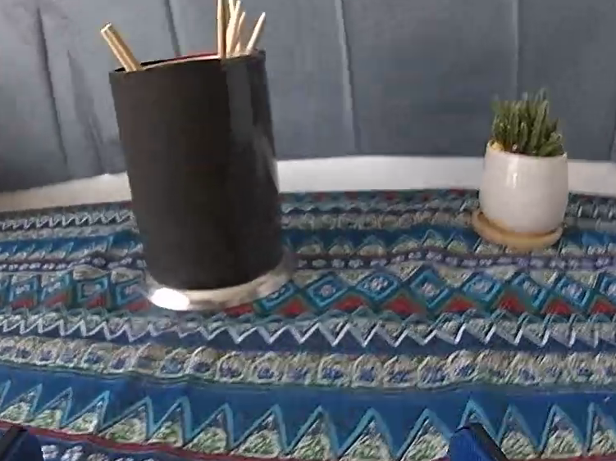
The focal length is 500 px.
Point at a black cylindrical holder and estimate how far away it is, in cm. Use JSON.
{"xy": [191, 119], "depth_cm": 28.8}
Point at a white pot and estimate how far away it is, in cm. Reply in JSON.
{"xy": [524, 192], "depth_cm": 34.3}
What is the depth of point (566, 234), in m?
0.37
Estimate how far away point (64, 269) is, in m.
0.43
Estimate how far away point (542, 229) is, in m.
0.35
